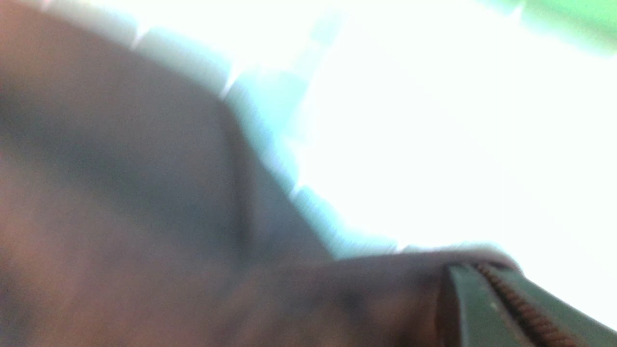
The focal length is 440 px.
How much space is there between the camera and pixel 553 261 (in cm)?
16.8

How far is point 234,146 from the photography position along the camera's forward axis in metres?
0.186

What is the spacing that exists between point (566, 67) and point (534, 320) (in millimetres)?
149

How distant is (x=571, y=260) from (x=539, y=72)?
8.1cm

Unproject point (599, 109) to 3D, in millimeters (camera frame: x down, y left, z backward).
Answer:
(-31, -120, -187)

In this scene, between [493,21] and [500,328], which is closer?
[500,328]

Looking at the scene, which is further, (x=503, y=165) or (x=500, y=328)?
(x=503, y=165)

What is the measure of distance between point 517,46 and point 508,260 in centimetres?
9.6

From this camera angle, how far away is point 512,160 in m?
0.181

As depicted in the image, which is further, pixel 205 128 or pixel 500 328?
pixel 205 128

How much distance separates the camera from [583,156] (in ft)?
0.594

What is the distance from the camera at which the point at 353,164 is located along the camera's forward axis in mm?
180

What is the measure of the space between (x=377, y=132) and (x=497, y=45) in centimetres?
6.9

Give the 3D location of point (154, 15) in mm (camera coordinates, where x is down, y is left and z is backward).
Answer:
(-76, 74, -201)

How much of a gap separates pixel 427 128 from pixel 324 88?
47mm

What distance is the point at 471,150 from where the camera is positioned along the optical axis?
18.2 centimetres

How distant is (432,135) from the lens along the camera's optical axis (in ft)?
0.603

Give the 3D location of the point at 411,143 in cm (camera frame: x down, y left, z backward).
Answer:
(-1.6, -3.9, -18.3)

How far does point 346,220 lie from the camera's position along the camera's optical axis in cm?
17.4

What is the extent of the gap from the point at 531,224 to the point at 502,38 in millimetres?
84

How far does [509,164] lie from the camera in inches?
7.09
